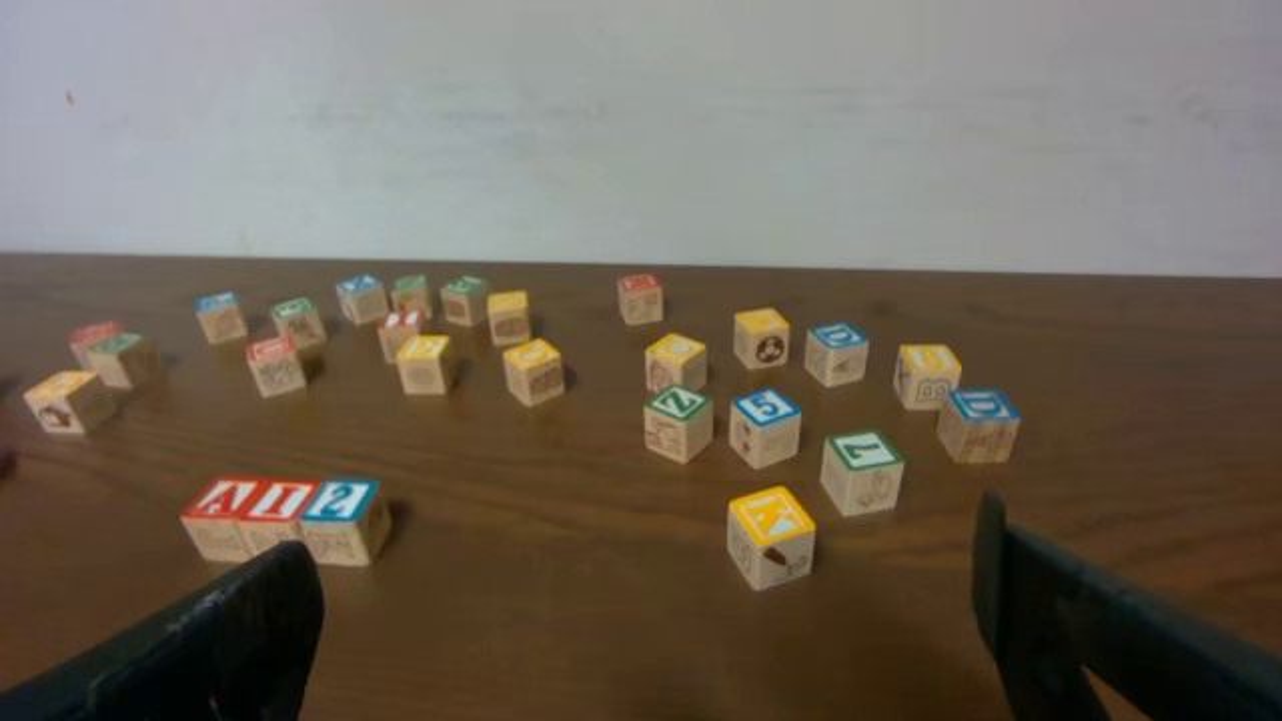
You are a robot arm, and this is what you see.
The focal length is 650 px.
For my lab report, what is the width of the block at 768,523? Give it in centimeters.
~4.3 cm
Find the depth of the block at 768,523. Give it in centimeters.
~29.4 cm
